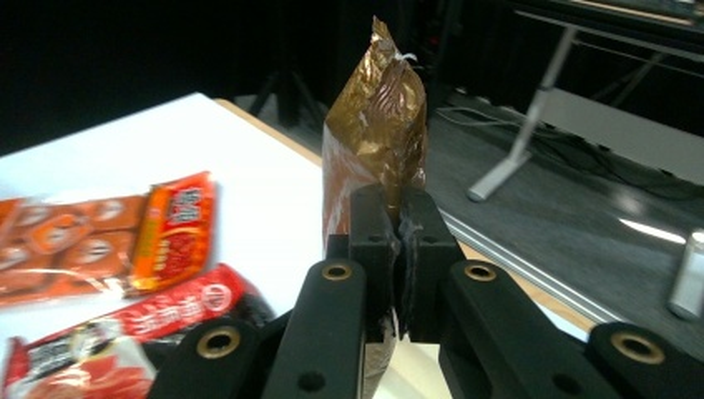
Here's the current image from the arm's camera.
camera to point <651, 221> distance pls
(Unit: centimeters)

148.6

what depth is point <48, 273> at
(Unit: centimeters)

37.4

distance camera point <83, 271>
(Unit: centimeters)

37.7

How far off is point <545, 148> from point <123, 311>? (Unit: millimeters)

1950

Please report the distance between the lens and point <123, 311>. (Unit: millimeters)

340

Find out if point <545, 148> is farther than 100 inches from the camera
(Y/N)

N

